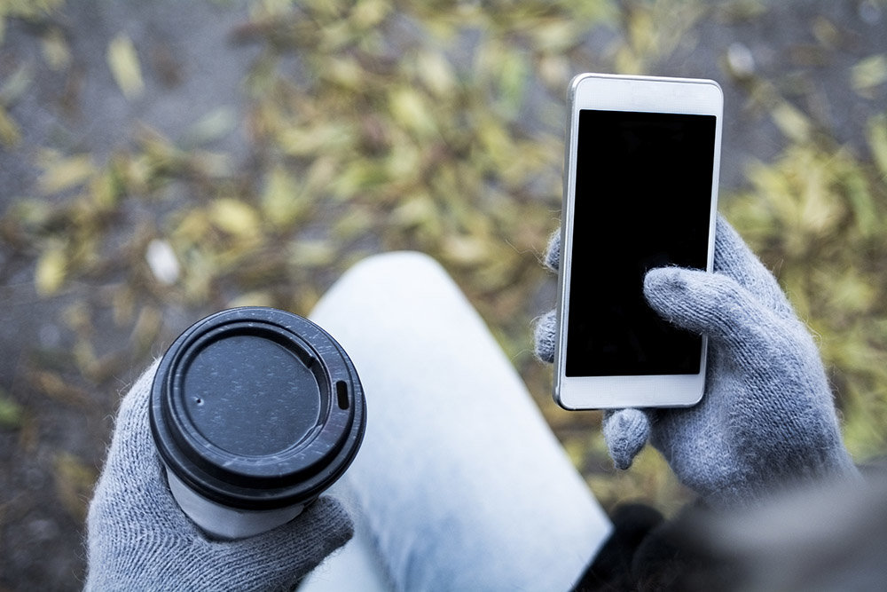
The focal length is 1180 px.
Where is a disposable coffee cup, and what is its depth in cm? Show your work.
Pixel: (255, 419)
Edges: (214, 536), (292, 314)
Span in the image = √((292 − 214)² + (536 − 314)²) = 235 px
True span ≈ 8.8 cm
Depth = focal length × true span / span in the image = 1180 × 8.8 / 235 = 44.2 cm
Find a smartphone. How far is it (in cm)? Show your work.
Pixel: (633, 236)
Edges: (617, 406), (649, 76)
Span in the image = √((649 − 617)² + (406 − 76)²) = 332 px
True span ≈ 15.0 cm
Depth = focal length × true span / span in the image = 1180 × 15.0 / 332 = 53.3 cm
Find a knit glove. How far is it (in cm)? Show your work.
Pixel: (741, 387)
Edges: (671, 267), (783, 483)
Span in the image = √((783 − 671)² + (483 − 267)²) = 243 px
True span ≈ 10.6 cm
Depth = focal length × true span / span in the image = 1180 × 10.6 / 243 = 51.5 cm
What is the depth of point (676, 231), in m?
0.534
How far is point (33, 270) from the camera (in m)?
0.730
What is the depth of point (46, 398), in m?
0.708
